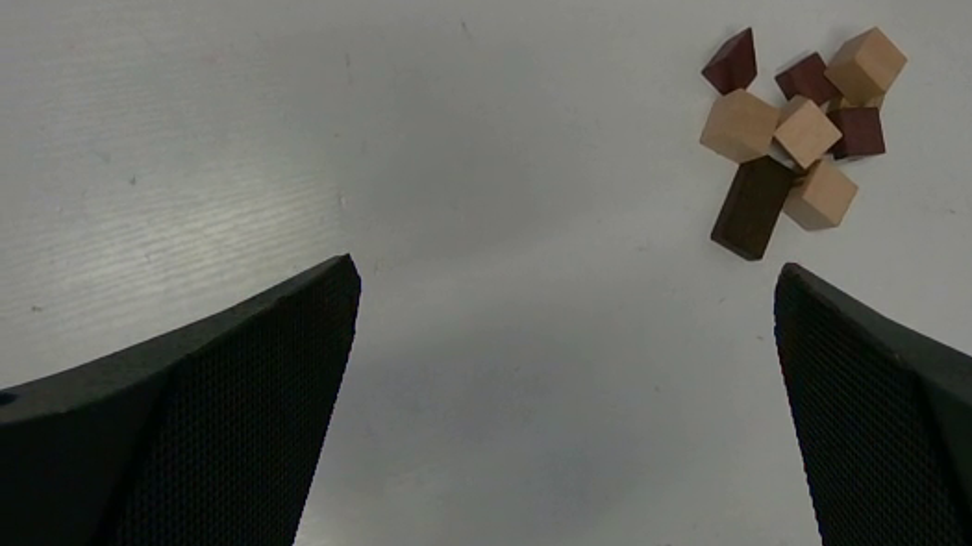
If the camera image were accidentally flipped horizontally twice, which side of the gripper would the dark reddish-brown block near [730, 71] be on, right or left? right
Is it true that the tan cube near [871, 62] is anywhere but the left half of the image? yes
